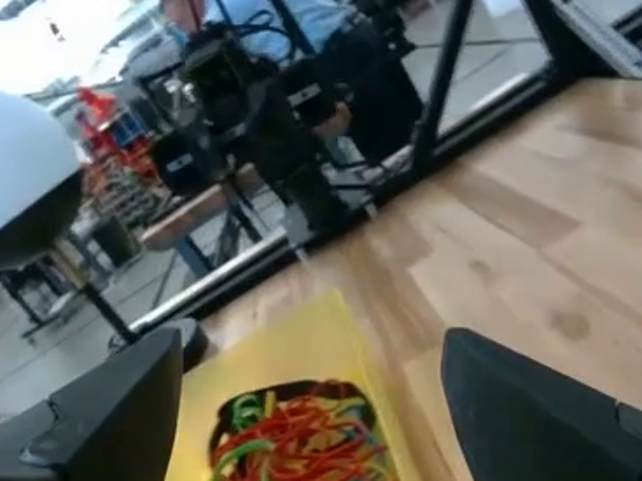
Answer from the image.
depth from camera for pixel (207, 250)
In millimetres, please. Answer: 2120 millimetres
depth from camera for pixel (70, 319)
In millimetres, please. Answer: 5159 millimetres
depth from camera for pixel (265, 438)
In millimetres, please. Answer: 373 millimetres
